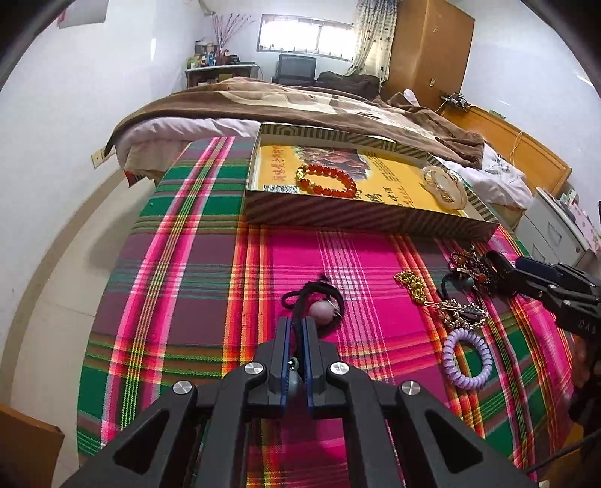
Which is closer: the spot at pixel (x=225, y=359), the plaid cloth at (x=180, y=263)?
the spot at pixel (x=225, y=359)

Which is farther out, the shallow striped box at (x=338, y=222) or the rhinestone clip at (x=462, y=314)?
the shallow striped box

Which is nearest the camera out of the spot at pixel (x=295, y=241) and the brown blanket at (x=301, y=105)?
the spot at pixel (x=295, y=241)

